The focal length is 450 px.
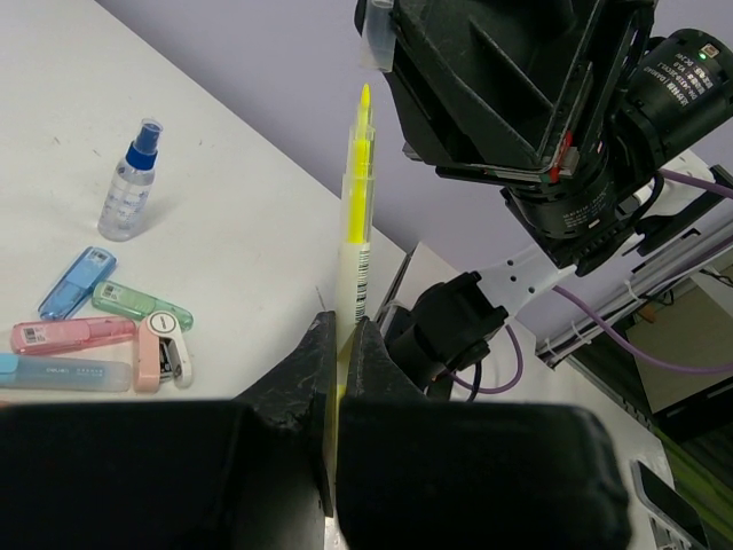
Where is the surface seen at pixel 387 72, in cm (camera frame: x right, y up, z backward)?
(0.7, 6.8, -14.8)

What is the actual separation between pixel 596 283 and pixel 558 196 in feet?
1.817

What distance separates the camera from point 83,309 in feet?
1.220

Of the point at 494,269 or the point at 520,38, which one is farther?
the point at 494,269

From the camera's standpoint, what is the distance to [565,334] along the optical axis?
2.524ft

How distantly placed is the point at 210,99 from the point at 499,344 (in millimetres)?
604

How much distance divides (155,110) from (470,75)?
1.891 ft

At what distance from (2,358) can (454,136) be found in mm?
330

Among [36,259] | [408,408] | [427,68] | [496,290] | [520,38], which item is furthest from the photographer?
[496,290]

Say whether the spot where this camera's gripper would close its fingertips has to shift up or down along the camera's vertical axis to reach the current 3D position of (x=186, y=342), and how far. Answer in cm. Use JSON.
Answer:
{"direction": "down", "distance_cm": 4.1}

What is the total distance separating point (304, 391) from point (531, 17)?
163 millimetres

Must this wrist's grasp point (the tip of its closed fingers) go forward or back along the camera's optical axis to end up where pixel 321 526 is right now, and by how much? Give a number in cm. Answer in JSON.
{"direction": "back", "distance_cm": 6.5}

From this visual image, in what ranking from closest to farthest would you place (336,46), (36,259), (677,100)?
(677,100)
(36,259)
(336,46)

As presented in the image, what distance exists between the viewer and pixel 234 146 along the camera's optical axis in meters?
0.655

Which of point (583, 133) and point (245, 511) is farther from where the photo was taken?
point (583, 133)

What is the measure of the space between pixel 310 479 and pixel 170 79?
743mm

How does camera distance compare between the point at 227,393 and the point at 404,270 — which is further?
the point at 404,270

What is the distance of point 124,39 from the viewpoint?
0.667m

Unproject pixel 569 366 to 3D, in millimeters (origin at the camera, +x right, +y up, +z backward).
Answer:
(377, -161, -829)

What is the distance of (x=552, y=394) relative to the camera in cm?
73.0

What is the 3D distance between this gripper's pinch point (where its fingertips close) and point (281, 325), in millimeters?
353

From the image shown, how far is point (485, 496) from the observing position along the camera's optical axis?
30 millimetres

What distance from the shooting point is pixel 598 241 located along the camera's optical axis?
28.7cm

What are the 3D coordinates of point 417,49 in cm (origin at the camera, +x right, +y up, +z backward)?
(1.5, 6.8, -13.2)

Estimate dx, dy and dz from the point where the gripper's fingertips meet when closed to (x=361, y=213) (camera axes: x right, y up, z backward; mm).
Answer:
(5, 36, 19)

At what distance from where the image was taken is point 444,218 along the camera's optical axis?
737mm

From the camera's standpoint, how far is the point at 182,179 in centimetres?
54.7
